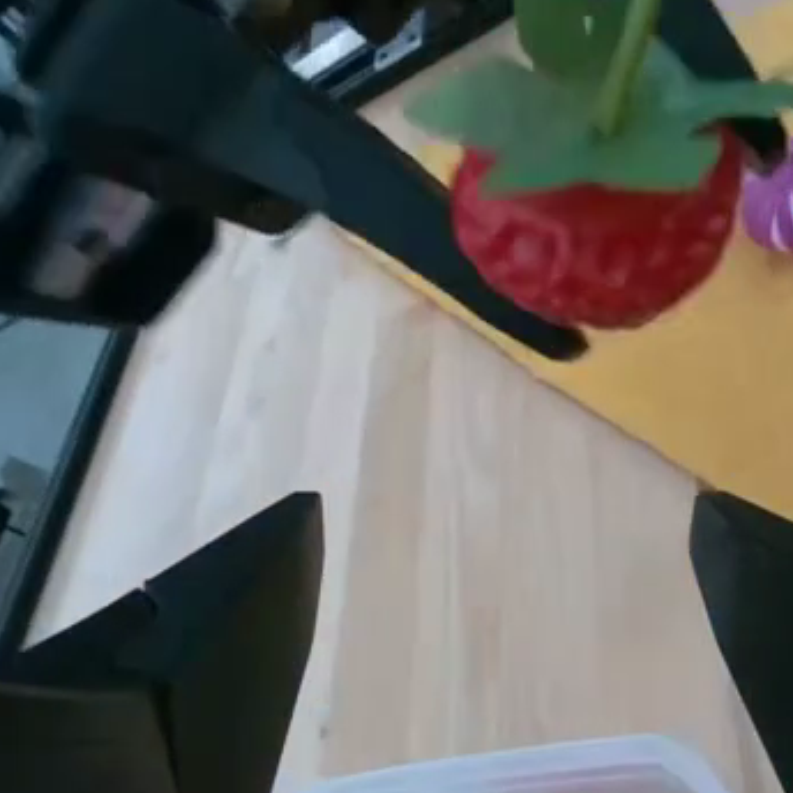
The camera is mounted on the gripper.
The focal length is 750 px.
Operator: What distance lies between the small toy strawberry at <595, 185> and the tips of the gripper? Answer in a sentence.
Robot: I estimate 53 mm.
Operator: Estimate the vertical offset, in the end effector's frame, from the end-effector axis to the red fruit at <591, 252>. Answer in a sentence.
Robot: The red fruit at <591, 252> is 43 mm up.
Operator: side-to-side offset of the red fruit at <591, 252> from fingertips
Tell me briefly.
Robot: 5 mm right or so.
